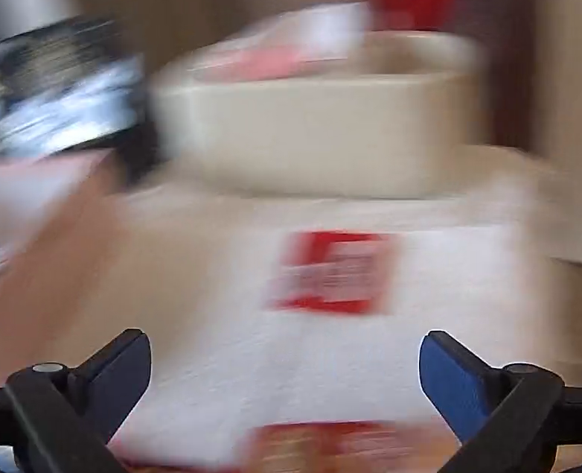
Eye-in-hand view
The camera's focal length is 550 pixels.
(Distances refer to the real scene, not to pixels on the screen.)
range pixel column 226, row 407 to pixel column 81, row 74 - 33.2 cm
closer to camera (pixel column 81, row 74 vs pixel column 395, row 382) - pixel column 395, row 382
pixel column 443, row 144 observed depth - 37.8 cm
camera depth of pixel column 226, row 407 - 28.2 cm
